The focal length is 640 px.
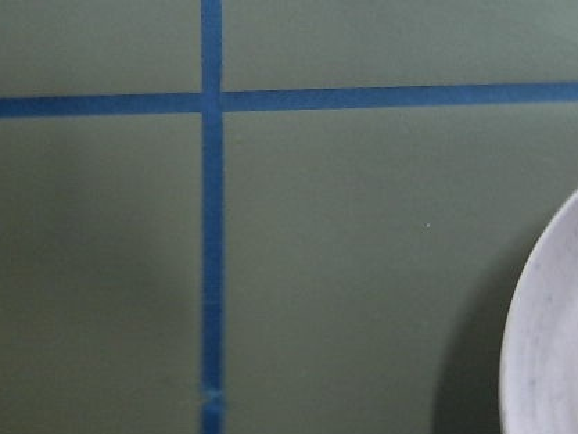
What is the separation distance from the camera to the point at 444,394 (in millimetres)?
284

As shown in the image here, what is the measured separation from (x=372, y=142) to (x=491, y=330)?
0.339 ft

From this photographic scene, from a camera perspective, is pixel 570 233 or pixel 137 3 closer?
pixel 570 233

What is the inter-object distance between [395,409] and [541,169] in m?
0.130

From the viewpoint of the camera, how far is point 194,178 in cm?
30.4

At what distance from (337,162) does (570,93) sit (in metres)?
0.118

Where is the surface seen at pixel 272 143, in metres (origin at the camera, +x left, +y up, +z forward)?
(0.008, 0.034, 0.305)

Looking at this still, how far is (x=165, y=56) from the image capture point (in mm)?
314

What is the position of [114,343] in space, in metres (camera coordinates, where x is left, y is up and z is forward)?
(0.078, -0.057, 0.296)

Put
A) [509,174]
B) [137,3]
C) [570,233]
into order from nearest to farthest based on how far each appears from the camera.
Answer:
1. [570,233]
2. [509,174]
3. [137,3]

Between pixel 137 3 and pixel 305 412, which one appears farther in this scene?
pixel 137 3

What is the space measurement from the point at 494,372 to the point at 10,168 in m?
0.240

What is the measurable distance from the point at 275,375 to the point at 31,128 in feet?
0.528

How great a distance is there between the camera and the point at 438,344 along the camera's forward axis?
28.8 centimetres

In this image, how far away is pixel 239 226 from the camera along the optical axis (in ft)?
0.985

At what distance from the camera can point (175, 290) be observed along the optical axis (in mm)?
297

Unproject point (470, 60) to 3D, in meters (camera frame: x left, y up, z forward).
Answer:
(-0.088, 0.076, 0.306)

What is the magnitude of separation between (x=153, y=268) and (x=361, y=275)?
0.311ft

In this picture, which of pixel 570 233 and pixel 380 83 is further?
pixel 380 83

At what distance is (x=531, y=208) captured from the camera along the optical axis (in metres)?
0.294

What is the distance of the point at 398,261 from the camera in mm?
294

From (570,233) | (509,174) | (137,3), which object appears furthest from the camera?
(137,3)

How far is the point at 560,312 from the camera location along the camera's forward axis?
0.922 feet
